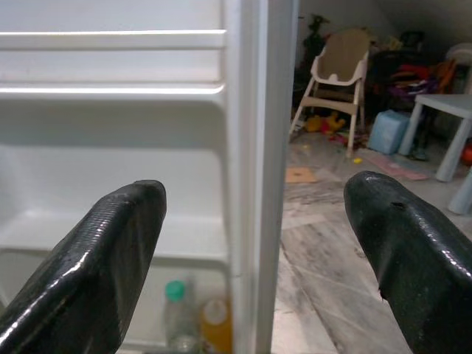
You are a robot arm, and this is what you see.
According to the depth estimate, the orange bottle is 18 in from the camera.
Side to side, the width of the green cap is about 1 in.
